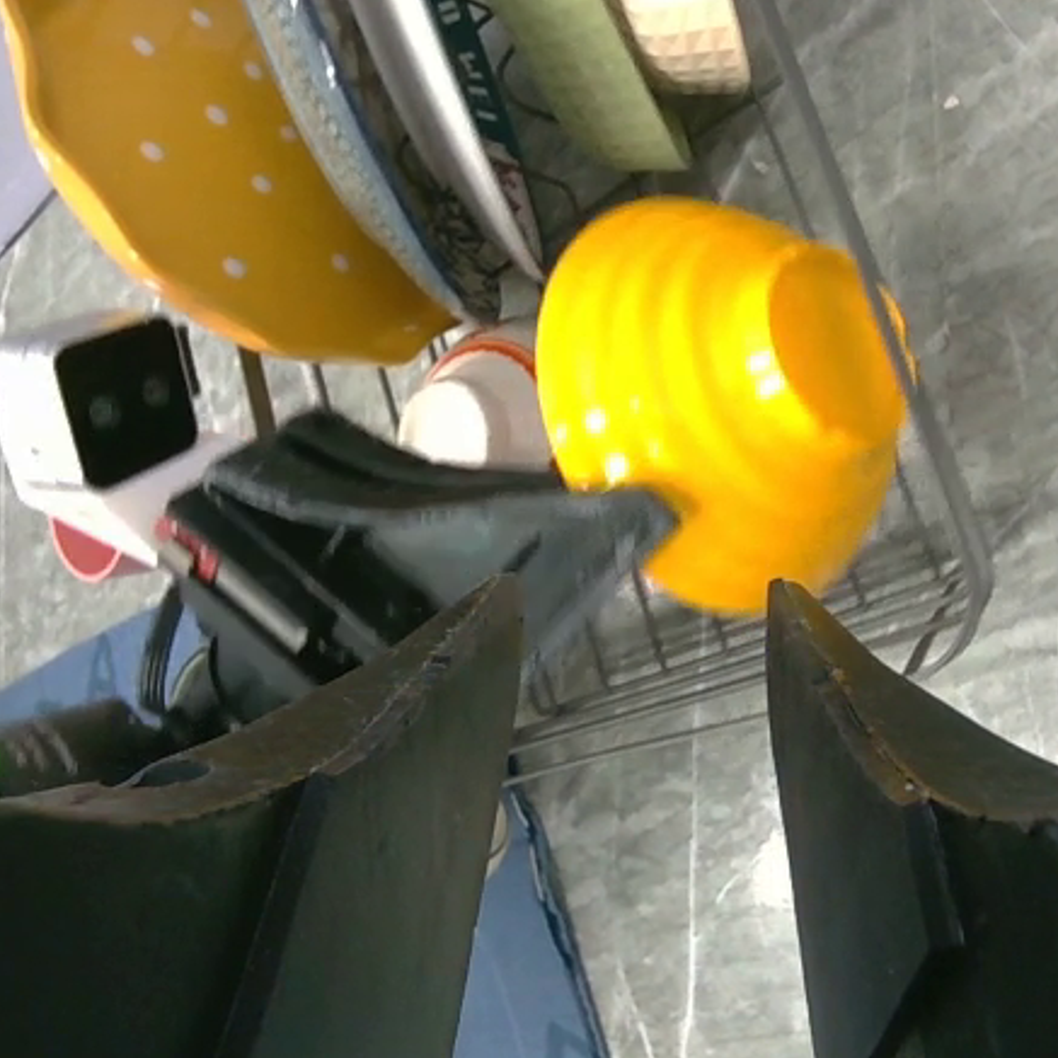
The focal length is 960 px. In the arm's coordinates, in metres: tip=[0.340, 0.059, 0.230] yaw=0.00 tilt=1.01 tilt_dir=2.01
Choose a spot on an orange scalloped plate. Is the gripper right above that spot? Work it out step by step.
Orange scalloped plate: at (197, 153)
Where the gripper would land: (1017, 536)
Offset right in the image ≈ -0.256 m
Offset up in the image ≈ 0.139 m
Image right, in the arm's axes = (cos(yaw), sin(yaw)) = (cos(0.00), sin(0.00)) = (1.000, 0.000)
Image up, in the arm's axes = (-sin(yaw), cos(yaw)) = (0.000, 1.000)
Move = offset right * image right + offset up * image up = -0.256 * (1.000, 0.000) + 0.139 * (0.000, 1.000) = (-0.256, 0.139) m
New position = tip + move = (0.340, 0.059) + (-0.256, 0.139) = (0.084, 0.198) m
Length of the move = sqrt((-0.256)^2 + 0.139^2) = 0.291 m
Lined up (within 0.02 m)? 0.291 >= 0.02, so no
